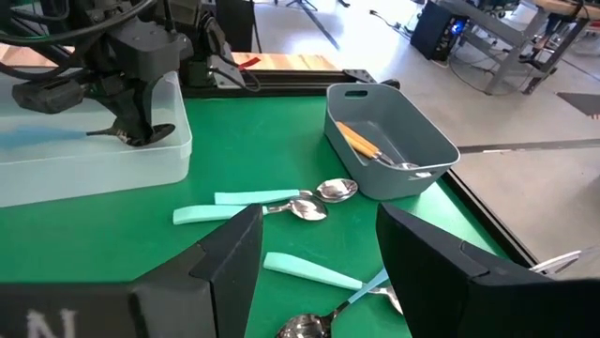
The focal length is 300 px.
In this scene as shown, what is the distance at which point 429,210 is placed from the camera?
0.45 metres

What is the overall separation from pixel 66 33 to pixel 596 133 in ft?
12.11

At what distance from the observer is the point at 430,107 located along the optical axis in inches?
96.10

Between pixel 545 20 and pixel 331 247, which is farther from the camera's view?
pixel 545 20

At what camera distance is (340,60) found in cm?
277.7

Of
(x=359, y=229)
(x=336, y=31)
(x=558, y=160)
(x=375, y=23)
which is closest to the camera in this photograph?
(x=359, y=229)

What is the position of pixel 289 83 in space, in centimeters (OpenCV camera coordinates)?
(-1.8, -16.7, 61.2)

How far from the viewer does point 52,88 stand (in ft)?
0.86

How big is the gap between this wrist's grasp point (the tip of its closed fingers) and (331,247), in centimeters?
27.2

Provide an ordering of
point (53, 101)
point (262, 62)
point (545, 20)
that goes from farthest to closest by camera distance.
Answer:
1. point (545, 20)
2. point (262, 62)
3. point (53, 101)

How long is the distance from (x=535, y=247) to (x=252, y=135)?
5.768ft

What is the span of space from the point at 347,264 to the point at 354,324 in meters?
0.07

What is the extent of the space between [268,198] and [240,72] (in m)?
0.30

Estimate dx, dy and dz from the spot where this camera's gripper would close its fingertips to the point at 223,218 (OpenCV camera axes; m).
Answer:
(-0.098, 0.042, 0.251)

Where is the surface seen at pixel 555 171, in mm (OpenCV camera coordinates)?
(1799, 35, 2108)

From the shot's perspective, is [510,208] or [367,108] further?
[510,208]

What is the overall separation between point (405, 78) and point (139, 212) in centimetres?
280.0

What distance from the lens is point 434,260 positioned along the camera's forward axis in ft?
0.24

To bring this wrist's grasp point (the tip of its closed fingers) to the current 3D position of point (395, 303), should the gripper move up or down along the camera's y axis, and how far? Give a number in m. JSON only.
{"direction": "down", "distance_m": 0.127}

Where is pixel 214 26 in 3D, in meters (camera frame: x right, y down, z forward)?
(-0.130, -0.216, 0.470)

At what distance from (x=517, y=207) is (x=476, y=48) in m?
2.13

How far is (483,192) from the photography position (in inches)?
70.95

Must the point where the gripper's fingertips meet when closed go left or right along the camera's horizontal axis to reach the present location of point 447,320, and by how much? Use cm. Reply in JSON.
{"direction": "right", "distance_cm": 2.3}

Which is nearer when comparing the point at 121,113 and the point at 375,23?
the point at 121,113

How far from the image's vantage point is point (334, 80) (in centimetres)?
66.7

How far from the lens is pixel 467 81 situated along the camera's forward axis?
2.94m

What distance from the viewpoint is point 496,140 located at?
2.27 meters
